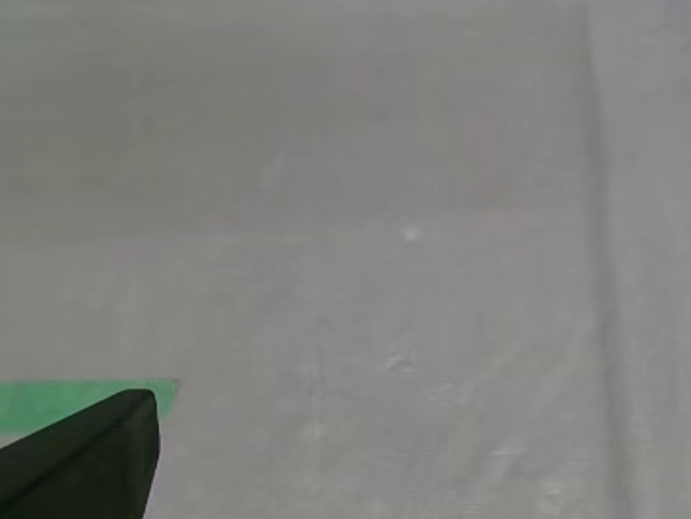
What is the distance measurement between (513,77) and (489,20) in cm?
2.6

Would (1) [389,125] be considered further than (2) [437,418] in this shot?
Yes

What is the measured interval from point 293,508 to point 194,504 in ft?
0.12

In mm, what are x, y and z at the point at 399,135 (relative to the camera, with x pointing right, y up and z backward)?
(21, 48, -287)

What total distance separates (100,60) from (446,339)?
0.18 metres

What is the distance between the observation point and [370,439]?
0.27 meters

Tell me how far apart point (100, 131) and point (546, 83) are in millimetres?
175

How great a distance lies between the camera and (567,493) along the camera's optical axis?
258 mm

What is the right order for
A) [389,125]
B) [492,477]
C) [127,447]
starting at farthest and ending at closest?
[389,125] → [492,477] → [127,447]

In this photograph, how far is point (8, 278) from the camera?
11.34 inches

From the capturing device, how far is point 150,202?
0.29 metres

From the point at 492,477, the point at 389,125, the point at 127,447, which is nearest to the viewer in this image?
the point at 127,447

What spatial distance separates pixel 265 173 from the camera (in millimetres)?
288

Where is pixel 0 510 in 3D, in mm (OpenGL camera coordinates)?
(-32, -23, -68)

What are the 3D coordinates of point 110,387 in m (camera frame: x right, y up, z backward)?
(-0.088, -0.048, -0.277)

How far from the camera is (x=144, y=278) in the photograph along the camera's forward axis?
0.28 metres

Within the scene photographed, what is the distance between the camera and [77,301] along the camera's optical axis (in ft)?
0.93

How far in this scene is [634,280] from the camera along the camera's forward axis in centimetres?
27.1

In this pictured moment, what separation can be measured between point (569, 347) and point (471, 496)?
65 millimetres

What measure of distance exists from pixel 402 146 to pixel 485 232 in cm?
4.6

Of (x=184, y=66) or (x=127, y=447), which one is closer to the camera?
(x=127, y=447)

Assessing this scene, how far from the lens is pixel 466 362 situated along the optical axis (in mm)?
269

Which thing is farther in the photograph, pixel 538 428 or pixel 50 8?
pixel 50 8
